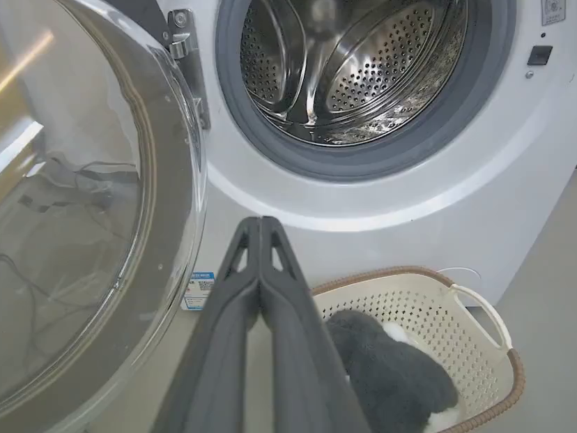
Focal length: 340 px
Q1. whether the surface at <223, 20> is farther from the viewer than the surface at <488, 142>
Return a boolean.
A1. False

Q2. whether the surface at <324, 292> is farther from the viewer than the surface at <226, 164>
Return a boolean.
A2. True

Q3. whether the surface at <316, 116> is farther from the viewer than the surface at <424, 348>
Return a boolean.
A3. True

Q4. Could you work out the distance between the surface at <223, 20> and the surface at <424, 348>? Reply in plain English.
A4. From the surface at <223, 20> to the surface at <424, 348> it is 59.9 centimetres.

